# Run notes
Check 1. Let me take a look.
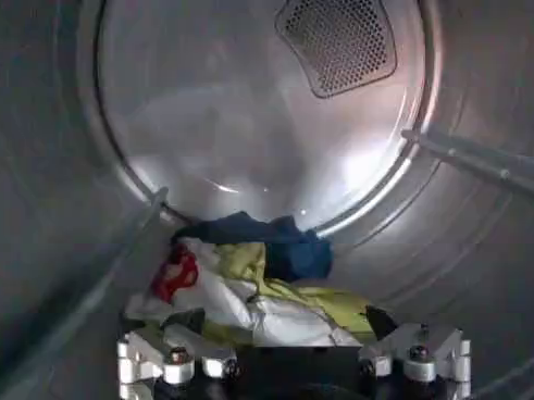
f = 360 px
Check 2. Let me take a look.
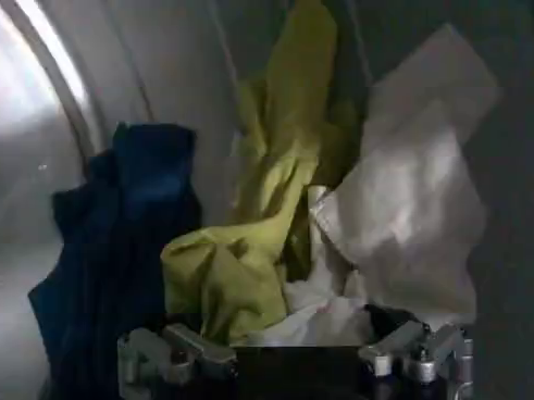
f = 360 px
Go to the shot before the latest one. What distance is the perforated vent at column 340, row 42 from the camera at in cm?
approx. 60.3 cm
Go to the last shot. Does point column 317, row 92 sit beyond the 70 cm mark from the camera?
no
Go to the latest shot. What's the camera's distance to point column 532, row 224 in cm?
approx. 23.3 cm
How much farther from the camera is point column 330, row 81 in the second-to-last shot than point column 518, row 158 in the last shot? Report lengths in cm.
39.3 cm
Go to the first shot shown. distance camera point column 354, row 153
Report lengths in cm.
approx. 64.1 cm
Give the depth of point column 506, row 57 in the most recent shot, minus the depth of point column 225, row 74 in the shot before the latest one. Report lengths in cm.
-38.7 cm
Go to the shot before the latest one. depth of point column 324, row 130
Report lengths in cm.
approx. 64.2 cm
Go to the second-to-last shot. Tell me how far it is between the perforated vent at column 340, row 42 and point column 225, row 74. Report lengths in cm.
approx. 20.1 cm
